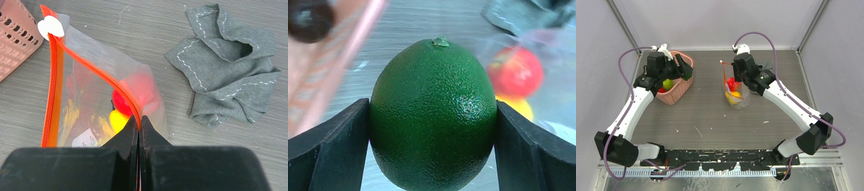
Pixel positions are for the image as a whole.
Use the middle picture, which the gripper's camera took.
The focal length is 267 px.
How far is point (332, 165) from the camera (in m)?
0.09
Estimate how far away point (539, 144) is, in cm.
8.4
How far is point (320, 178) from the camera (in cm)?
8.2
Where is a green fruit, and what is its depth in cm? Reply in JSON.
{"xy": [433, 118], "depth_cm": 10.9}
